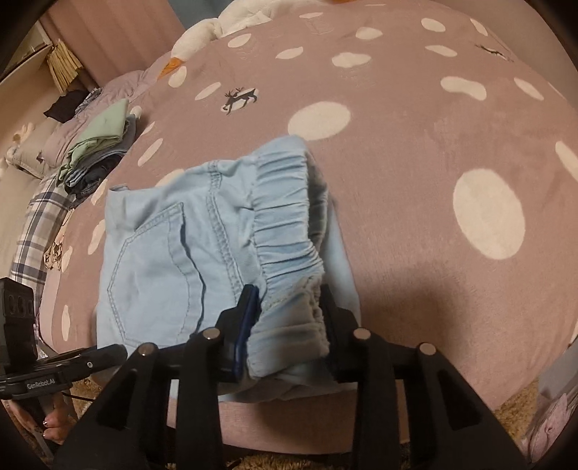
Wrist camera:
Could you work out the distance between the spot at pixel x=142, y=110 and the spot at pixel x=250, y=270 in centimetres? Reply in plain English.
68.8cm or so.

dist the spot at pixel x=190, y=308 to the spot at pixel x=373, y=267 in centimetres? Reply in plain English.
Roughly 12.1cm.

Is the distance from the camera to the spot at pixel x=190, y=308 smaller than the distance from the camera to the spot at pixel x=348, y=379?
No.

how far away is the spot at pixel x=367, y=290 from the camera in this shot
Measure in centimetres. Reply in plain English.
It's 11.9cm away.

